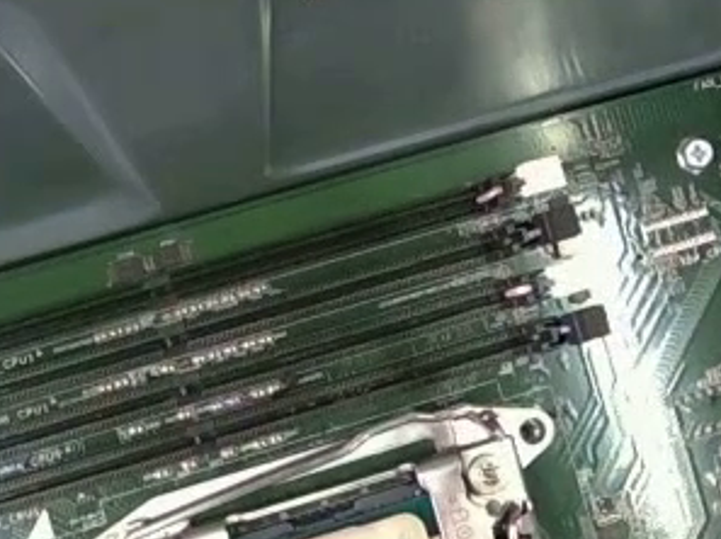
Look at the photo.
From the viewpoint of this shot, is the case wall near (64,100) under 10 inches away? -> yes
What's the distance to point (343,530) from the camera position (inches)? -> Roughly 7.4 inches from the viewpoint.
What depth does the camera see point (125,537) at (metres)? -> Looks like 0.189 metres.
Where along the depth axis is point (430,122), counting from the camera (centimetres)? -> 18.6 centimetres.
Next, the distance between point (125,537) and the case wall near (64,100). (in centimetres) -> 10.8 centimetres
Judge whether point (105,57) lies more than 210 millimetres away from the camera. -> no
